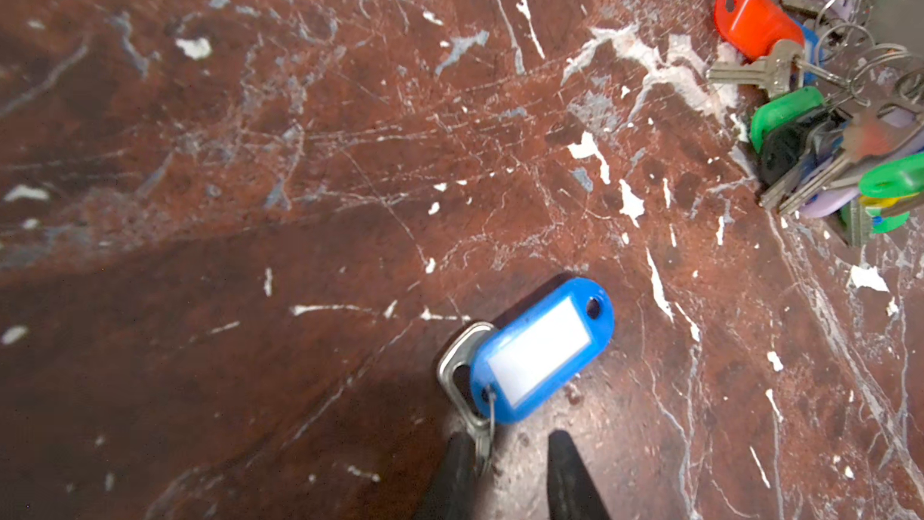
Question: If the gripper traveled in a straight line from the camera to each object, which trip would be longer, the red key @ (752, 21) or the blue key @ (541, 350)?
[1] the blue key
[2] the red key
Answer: [2]

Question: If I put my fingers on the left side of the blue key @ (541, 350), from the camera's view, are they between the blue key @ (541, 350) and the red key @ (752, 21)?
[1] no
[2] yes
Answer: [1]

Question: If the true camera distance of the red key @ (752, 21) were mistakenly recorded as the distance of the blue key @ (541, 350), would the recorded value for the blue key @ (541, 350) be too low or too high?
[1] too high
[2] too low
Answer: [1]

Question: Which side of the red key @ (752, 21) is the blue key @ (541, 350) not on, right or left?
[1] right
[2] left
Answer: [1]

